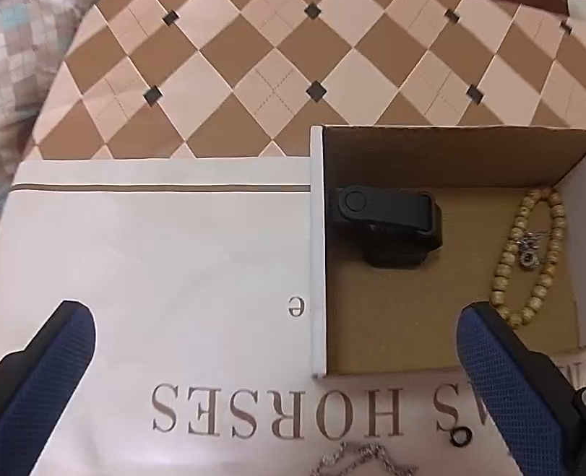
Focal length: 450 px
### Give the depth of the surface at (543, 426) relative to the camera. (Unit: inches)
About 2.8 inches.

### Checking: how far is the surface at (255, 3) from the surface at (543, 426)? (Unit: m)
About 0.361 metres.

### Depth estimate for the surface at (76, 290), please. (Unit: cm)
About 26.1 centimetres.

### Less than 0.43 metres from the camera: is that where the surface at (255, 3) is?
Yes.

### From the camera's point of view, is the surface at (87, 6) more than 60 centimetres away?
No.

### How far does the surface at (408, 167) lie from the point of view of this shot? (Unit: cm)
About 24.7 centimetres.

